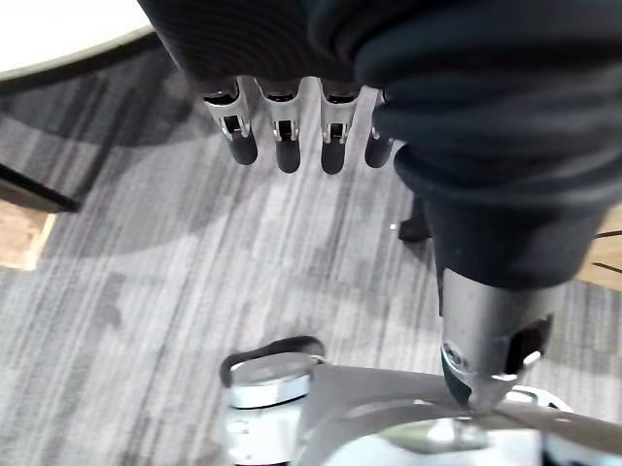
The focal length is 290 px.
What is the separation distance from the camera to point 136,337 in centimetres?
51.2

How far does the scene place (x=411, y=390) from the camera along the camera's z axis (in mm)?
150

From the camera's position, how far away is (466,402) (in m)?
0.103

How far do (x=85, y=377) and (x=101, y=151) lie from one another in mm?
401

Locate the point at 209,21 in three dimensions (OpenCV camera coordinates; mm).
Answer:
(-24, -49, 65)

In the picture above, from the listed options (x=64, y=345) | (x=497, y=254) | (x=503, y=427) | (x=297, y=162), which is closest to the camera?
(x=497, y=254)

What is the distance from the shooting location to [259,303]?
554mm

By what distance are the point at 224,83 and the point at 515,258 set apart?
0.325 ft

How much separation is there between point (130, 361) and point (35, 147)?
43.1cm

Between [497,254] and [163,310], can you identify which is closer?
[497,254]

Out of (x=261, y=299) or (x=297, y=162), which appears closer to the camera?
(x=297, y=162)

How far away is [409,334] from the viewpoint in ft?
1.944

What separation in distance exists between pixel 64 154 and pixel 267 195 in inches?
14.83

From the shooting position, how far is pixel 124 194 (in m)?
0.549

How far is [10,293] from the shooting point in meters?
0.493

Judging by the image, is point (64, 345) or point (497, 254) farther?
point (64, 345)

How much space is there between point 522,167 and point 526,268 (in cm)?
2.5

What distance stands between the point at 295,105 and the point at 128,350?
548 mm

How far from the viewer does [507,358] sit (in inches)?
3.28

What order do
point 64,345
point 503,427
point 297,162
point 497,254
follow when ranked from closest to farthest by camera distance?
point 497,254 < point 503,427 < point 297,162 < point 64,345

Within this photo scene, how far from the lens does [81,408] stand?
48.1 cm

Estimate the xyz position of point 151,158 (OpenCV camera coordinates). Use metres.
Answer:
(-0.324, -0.161, 0.568)

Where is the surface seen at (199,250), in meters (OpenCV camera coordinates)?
(-0.224, 0.017, 0.553)
